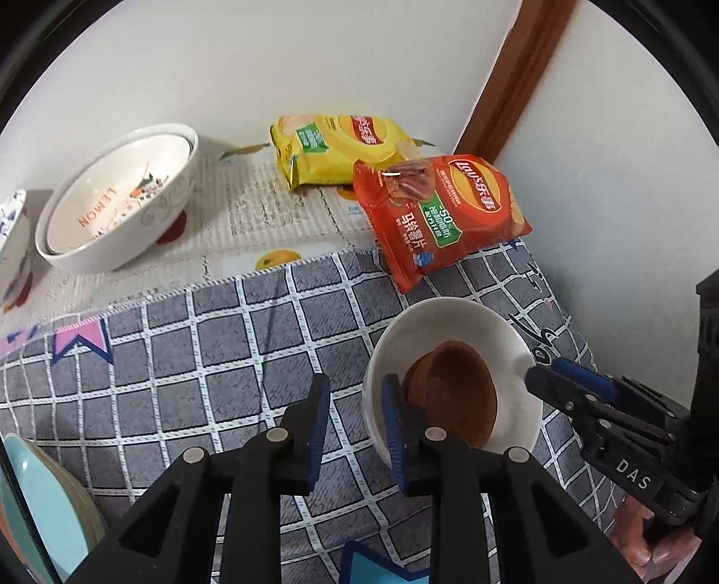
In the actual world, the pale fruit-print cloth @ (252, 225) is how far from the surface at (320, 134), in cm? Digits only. 11.6
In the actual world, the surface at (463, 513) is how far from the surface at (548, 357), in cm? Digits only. 23.3
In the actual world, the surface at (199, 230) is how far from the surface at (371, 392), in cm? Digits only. 21.6
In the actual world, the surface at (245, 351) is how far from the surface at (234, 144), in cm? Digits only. 28.2
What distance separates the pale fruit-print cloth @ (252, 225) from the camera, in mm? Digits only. 238
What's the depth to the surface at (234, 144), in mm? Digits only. 289
